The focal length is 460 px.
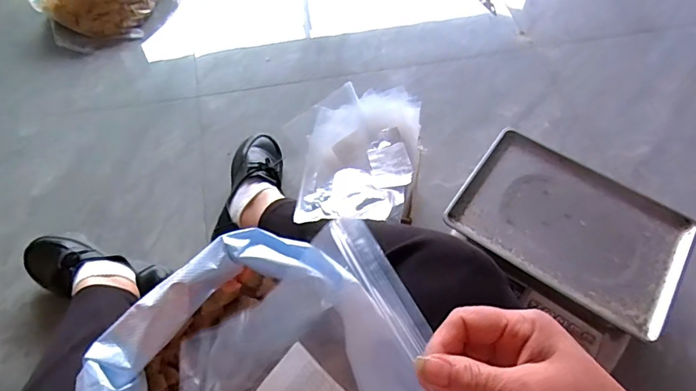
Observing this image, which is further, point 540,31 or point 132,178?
point 540,31

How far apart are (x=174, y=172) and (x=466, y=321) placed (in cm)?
77.0

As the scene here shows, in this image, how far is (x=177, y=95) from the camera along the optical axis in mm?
1029

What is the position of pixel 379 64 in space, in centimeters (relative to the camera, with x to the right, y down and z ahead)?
(7.3, -30.7, 108.6)

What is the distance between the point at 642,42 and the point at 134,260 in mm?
1250

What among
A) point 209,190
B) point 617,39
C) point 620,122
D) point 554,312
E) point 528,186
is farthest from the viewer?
point 617,39

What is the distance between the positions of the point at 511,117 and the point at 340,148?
19.37 inches

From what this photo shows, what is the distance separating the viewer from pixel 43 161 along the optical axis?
3.034ft

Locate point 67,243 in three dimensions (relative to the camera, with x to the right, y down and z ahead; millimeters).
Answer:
(-453, 77, 749)

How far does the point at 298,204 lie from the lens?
26.19 inches

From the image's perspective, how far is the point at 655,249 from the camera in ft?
2.38

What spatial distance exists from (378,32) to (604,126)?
1.862ft

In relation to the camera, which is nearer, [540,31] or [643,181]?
[643,181]

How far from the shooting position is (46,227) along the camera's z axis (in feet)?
2.79

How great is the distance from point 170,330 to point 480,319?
0.812 feet

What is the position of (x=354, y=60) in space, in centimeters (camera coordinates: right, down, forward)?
(1.5, -32.3, 110.6)

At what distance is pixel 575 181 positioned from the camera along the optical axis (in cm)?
78.8

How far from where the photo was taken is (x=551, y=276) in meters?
0.70

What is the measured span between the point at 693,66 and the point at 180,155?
124.4 cm

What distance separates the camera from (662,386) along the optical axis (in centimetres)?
76.0

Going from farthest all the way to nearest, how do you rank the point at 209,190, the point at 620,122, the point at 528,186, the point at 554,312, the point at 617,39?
the point at 617,39 > the point at 620,122 > the point at 209,190 > the point at 528,186 > the point at 554,312

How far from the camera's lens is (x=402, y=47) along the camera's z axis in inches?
44.04

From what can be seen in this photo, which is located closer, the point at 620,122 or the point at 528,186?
the point at 528,186
